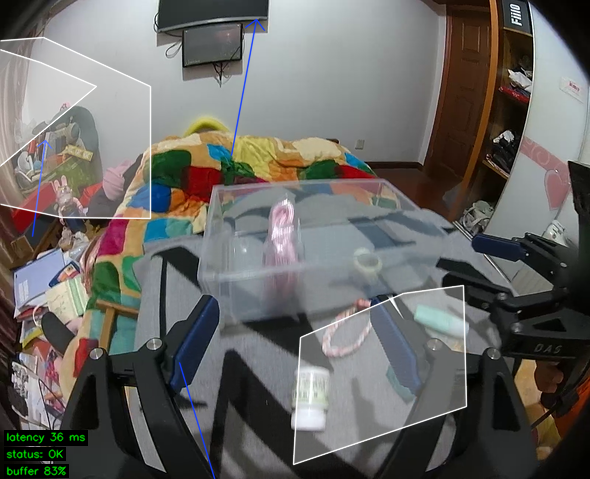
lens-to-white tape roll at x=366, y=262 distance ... 19.1 cm
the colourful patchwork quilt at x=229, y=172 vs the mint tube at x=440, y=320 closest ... the mint tube
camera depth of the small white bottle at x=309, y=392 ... 13.3 cm
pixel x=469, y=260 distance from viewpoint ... 28.4 cm
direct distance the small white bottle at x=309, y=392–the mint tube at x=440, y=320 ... 15.8 cm
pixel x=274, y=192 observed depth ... 29.5 cm
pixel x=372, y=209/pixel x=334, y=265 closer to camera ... pixel x=334, y=265
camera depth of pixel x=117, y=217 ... 45.9 cm
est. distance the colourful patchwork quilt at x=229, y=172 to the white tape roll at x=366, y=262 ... 63.3 cm
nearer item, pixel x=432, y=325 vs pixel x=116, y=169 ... pixel x=432, y=325
